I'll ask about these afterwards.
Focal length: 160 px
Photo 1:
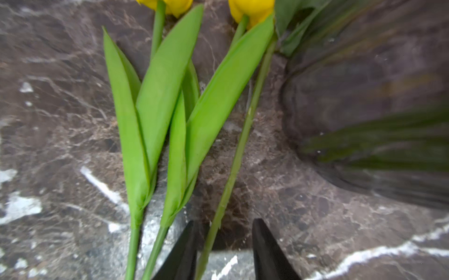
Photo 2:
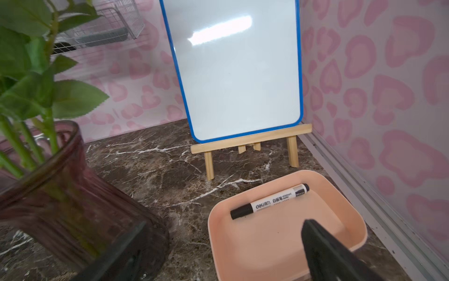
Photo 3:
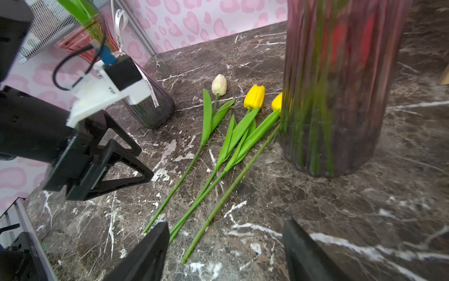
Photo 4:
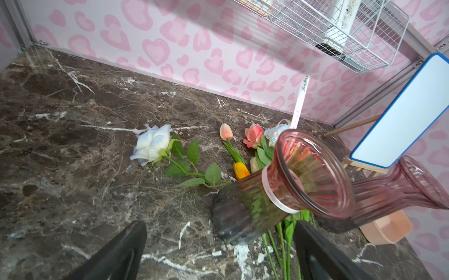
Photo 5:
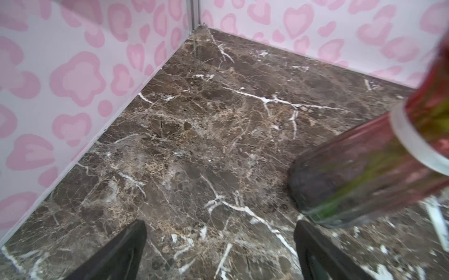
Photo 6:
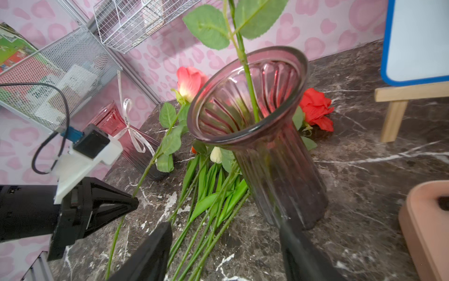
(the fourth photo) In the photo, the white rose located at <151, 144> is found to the left of the gripper.
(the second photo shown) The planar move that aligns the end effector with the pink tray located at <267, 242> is 6.6 cm right and 14.7 cm down.
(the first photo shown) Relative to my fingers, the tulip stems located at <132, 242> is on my left.
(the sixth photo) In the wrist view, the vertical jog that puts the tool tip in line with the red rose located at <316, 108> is 0.9 cm up.
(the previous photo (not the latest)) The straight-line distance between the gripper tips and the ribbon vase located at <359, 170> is 13.2 cm.
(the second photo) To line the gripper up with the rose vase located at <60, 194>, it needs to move 13.3 cm left.
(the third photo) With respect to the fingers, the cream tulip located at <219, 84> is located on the left.
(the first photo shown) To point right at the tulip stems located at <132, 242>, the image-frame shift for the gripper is down.
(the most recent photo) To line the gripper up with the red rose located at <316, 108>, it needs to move 17.0 cm right.
